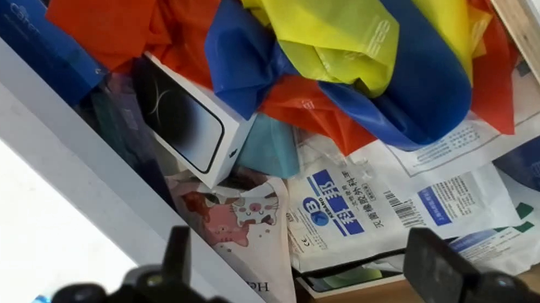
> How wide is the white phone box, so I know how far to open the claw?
Maybe 12.7 centimeters.
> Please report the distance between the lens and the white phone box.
That's 39.0 centimeters.
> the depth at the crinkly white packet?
Looks like 38.7 centimeters.
